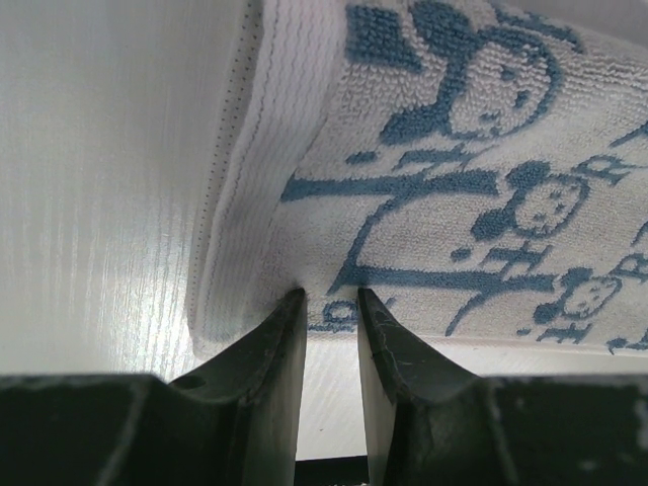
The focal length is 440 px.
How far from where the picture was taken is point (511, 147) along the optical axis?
0.123m

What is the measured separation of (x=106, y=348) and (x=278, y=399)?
9.3 centimetres

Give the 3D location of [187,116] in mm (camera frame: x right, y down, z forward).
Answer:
(-32, -30, 104)

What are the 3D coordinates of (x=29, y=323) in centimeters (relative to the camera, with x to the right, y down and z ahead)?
(-8.9, 2.4, 13.3)

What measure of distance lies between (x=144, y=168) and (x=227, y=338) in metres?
0.071

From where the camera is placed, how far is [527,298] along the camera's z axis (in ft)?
0.573

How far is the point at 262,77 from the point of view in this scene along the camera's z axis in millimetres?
98

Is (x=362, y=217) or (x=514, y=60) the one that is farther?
(x=362, y=217)

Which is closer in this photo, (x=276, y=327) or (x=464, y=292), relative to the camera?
(x=276, y=327)

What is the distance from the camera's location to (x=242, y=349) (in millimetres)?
92

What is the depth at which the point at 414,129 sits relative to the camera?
111 millimetres

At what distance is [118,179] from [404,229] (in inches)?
3.31

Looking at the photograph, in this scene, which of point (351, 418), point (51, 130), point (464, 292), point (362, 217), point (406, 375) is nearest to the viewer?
point (406, 375)

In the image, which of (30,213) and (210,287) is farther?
(210,287)

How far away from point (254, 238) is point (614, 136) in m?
0.110

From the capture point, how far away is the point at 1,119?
95mm

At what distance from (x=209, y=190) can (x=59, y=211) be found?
3.8cm

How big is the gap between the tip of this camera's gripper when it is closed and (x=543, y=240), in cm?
8.0

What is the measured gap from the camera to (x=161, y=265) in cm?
13.0

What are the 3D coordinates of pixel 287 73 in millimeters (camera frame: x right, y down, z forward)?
(-8, -38, 97)

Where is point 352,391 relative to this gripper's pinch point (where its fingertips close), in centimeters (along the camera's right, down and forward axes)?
(1.1, 5.0, 5.0)

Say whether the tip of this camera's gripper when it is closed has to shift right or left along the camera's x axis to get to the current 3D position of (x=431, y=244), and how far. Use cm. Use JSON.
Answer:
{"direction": "right", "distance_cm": 3.4}

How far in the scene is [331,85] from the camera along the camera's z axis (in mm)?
99

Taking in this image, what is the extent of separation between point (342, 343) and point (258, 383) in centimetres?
10.6

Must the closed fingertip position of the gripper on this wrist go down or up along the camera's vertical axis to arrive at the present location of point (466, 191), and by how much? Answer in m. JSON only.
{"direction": "up", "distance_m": 0.034}

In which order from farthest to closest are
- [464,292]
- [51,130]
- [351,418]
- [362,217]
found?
[351,418] → [464,292] → [362,217] → [51,130]

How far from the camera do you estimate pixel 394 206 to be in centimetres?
13.3
